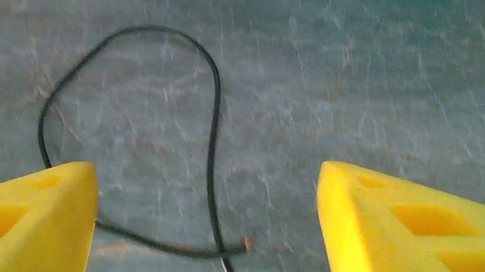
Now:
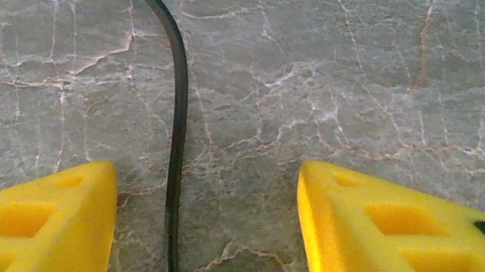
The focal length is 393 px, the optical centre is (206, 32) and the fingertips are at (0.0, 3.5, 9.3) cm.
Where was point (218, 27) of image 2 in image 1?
[238, 68]
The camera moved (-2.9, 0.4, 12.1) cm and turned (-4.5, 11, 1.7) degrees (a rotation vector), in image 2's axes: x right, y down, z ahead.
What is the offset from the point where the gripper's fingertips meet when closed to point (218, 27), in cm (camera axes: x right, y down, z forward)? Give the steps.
In image 1: (238, 68)
Lens distortion: small
Corrected for the turn = (238, 68) rotated by (4.5, -11, -1.7) degrees = (163, 37)
Shift in x = 163 − 218 = -55 px
Pixels from centre = 163 − 206 = -43 px
Depth = (focal length × move right − pixels from centre × move ahead) ÷ shift = (393 × (-2.9) − (-43) × 12.1) ÷ (-55) = (-1139.7 − (-520.3)) ÷ (-55) = -619.4 ÷ (-55) = 11.3 cm
Right of the camera = (x − centre x) × depth ÷ focal length = (218 − 206) × 11.3 ÷ 393 = 0.3 cm
Down from the camera = (y − centre y) × depth ÷ focal length = (27 − 32) × 11.3 ÷ 393 = -0.1 cm
From the fingertips = (right, down, depth) − fingertips = (0.3, -0.1, 11.3) − (0.0, 3.5, 9.3) = (0.3, -3.6, 2.0) cm
Between the fingers? no
